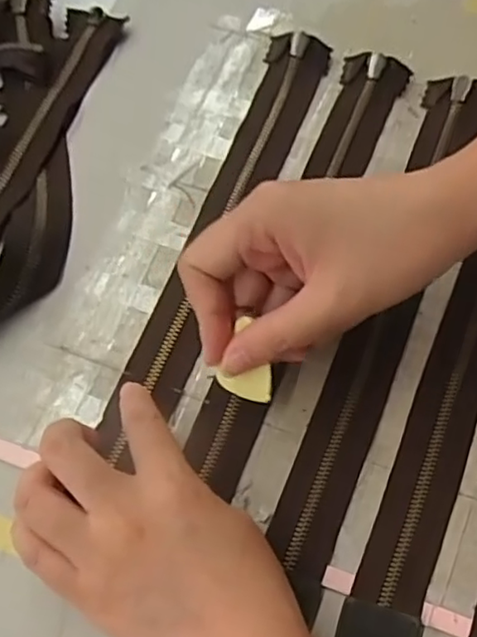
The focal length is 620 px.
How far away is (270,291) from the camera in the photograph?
0.299 m

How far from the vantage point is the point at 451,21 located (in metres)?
0.427

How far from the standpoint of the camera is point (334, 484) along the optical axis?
287mm

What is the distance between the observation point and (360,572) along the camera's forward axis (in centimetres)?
26.3

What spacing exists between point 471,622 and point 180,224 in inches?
10.03

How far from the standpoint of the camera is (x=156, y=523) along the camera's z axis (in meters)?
0.231

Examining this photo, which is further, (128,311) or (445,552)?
(128,311)

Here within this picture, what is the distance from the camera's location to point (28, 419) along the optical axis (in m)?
0.312

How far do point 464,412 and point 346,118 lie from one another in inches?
7.41

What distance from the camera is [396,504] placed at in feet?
0.917

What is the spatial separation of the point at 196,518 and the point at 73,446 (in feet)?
0.197

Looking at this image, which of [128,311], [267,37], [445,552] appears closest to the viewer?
[445,552]

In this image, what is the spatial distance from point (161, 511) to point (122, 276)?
15.5 centimetres

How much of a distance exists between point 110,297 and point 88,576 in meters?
0.158

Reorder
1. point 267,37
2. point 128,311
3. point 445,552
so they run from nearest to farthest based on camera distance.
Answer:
point 445,552 → point 128,311 → point 267,37

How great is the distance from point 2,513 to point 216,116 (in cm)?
25.3

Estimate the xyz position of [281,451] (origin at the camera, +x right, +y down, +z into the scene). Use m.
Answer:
(0.021, 0.066, 0.296)

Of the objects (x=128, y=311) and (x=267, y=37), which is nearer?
(x=128, y=311)

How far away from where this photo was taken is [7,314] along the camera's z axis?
344mm

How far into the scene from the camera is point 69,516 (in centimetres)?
24.0

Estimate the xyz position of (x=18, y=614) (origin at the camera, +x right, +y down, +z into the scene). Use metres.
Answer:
(-0.103, 0.137, 0.267)

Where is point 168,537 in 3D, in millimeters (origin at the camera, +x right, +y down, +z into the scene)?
(-27, 85, 228)
